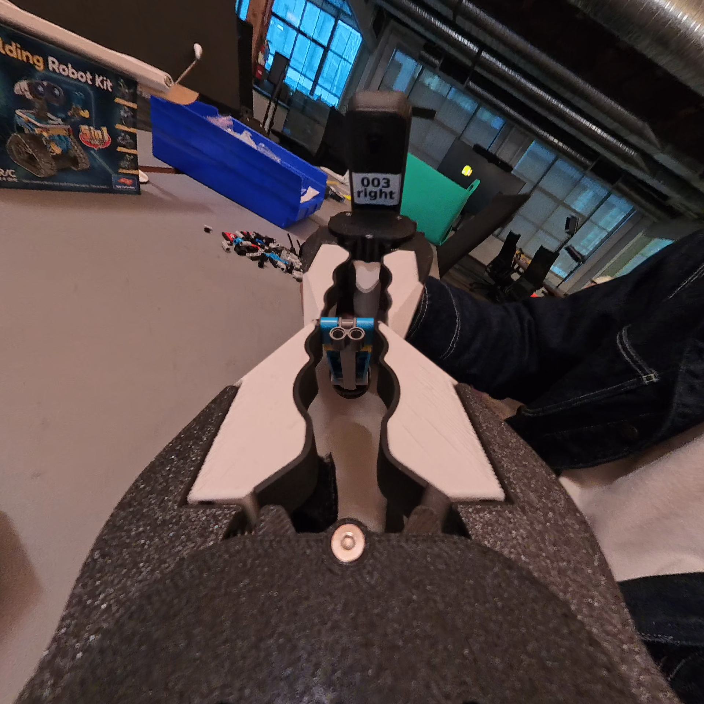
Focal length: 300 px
### Next: the grey table near (114, 323) or the blue bin near (228, 160), which is closer to the camera?
The grey table is closer.

### Checking: how far is the robot kit box near (68, 114) from my camera right now?
That's 30.6 cm.

### As seen in the photo, which lies farther from the camera: the assembly near (344, 350) or the surface at (108, 674)?
The assembly near (344, 350), by depth.

### How much distance separates the camera from the surface at (349, 157)?
Roughly 22.2 cm.

### Distance of the surface at (267, 295) from the lens?
The camera is 37.1 cm from the surface at (267, 295).

### Which sits further from the lens, the surface at (156, 375) or the surface at (81, 491)?
That's the surface at (156, 375).

